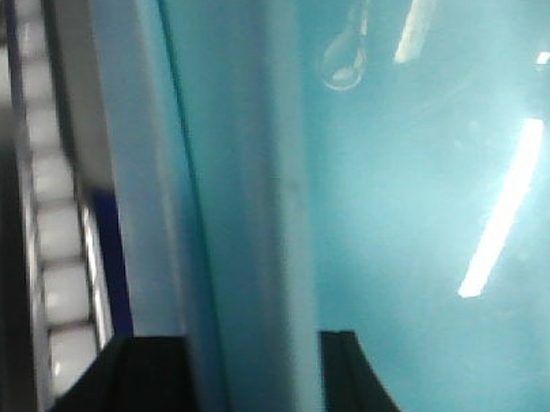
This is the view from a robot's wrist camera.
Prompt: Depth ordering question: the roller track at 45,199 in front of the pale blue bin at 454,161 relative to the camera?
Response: no

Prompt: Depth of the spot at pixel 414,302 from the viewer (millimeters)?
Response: Around 222 millimeters.

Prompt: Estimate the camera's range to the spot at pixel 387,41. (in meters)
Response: Roughly 0.209 meters.

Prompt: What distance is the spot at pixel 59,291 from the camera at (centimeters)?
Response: Depth: 34.6 centimeters.

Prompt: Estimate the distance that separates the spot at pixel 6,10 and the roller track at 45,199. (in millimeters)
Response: roughly 156 millimeters

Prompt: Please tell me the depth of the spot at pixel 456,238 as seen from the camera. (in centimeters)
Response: That's 22.1 centimeters.

